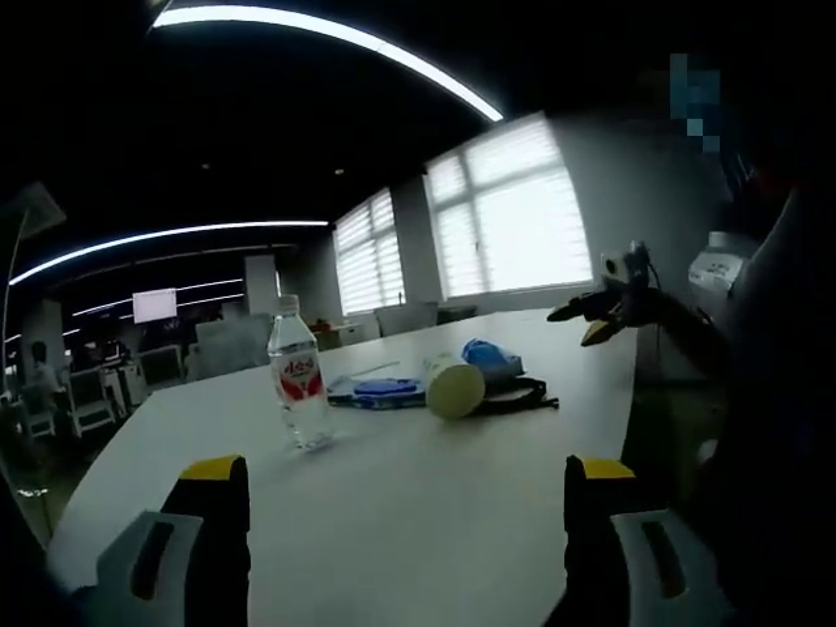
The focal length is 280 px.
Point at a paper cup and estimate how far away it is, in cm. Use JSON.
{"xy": [453, 382], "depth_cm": 30.7}
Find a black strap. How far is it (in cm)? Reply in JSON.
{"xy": [536, 399], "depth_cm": 32.3}
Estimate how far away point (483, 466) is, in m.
0.217
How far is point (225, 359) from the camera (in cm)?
122.3
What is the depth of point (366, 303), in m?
4.715
